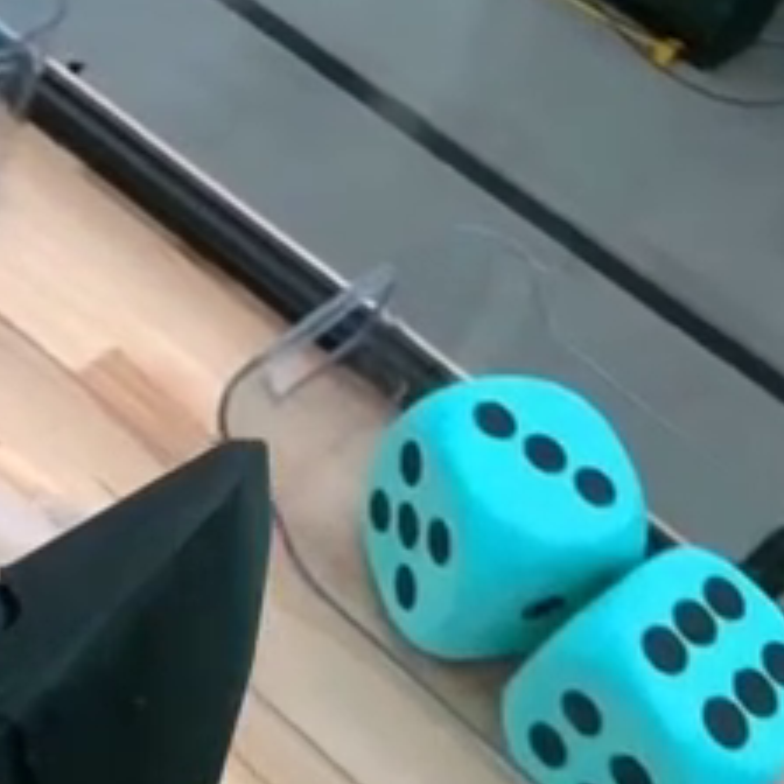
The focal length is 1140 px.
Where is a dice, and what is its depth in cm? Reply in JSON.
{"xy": [502, 530], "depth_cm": 38.7}
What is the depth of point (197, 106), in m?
2.03
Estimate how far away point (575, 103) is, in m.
2.54
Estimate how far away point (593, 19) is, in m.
2.87
